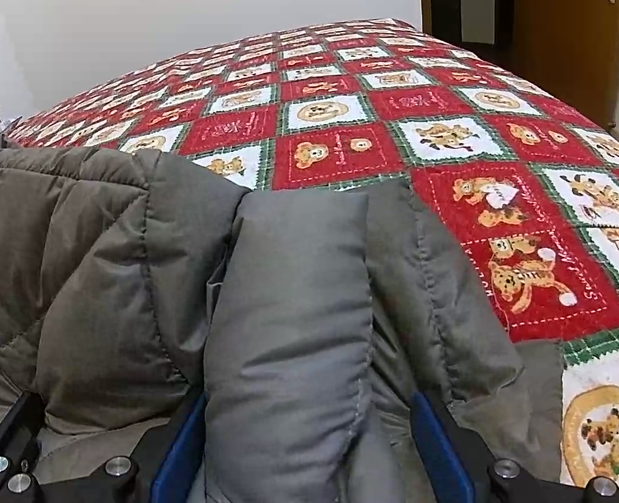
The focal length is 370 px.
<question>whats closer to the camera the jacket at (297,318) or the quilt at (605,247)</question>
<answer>the jacket</answer>
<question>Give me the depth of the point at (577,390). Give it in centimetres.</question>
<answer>11.1 cm</answer>
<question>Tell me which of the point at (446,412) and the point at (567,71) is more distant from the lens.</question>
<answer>the point at (567,71)</answer>
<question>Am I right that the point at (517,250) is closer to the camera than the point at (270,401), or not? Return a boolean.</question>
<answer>false</answer>
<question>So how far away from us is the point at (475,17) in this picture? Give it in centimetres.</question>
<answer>310.8 cm</answer>
